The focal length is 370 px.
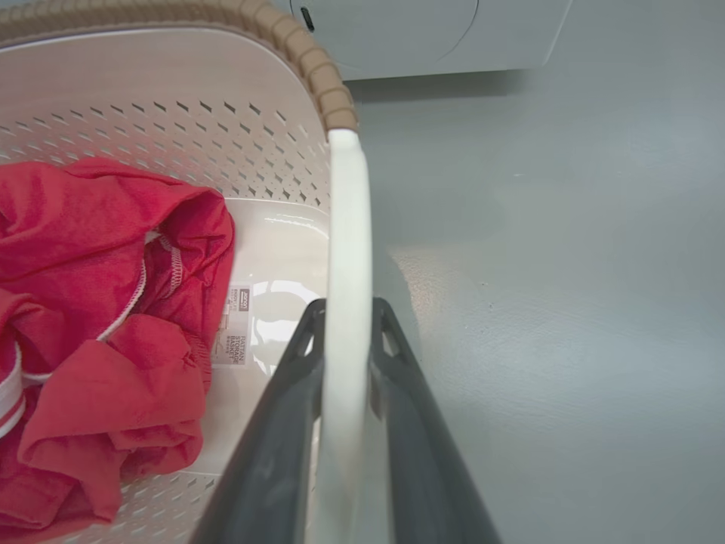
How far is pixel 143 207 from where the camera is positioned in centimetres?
21.1

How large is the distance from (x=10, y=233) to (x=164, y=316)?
82 millimetres

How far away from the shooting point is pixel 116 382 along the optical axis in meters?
0.162

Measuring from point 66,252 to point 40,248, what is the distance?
0.035 feet

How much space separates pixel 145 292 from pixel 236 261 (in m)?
0.056

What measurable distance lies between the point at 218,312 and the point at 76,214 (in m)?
0.090

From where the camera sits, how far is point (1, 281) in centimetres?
17.1

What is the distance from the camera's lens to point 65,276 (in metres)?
0.187

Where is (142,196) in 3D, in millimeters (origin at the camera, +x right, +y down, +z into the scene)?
(-125, -43, 212)

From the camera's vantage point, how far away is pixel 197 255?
240mm

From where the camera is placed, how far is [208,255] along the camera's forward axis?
0.797ft

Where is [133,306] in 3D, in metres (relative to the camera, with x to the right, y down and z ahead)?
(-0.128, 0.019, 0.205)

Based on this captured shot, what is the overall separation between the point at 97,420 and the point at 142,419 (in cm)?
1.8

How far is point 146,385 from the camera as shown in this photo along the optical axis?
0.173 metres

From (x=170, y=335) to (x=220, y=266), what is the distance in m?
0.060

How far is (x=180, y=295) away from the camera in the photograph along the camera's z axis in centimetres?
22.9

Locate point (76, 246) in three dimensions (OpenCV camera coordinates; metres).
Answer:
(-0.145, -0.013, 0.187)

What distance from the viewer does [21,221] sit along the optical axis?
177mm
